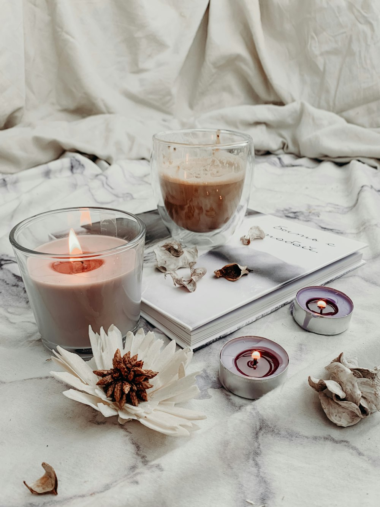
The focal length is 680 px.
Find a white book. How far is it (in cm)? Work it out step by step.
Pixel: (250, 291)
Edges: (143, 307), (366, 245)
Size in pixels = √((366 − 143)² + (307 − 245)²) = 231 px
True size ≈ 15.2 cm
Depth = focal length × true size / size in pixels = 680 × 15.2 / 231 = 44.7 cm
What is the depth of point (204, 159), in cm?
48.5
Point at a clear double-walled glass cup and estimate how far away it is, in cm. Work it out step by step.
Pixel: (202, 182)
Edges: (201, 245), (204, 129)
Size in pixels = √((204 − 201)² + (245 − 129)²) = 116 px
True size ≈ 8.5 cm
Depth = focal length × true size / size in pixels = 680 × 8.5 / 116 = 49.8 cm
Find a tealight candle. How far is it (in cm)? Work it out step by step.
Pixel: (252, 366)
Edges: (219, 369), (288, 362)
Size in pixels = √((288 − 219)² + (369 − 362)²) = 69 px
True size ≈ 3.8 cm
Depth = focal length × true size / size in pixels = 680 × 3.8 / 69 = 37.4 cm
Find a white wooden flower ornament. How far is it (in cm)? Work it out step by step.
Pixel: (133, 380)
Edges: (54, 353), (205, 415)
Size in pixels = √((205 − 54)² + (415 − 353)²) = 163 px
True size ≈ 8.3 cm
Depth = focal length × true size / size in pixels = 680 × 8.3 / 163 = 34.6 cm
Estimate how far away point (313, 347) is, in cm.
39.9
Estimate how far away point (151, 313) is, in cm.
42.1
